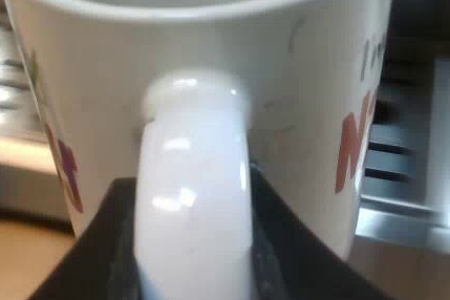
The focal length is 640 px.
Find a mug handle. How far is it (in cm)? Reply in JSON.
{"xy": [193, 237], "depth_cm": 8.6}
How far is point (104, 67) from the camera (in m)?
0.111
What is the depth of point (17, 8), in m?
0.124
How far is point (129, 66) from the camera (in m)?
0.108
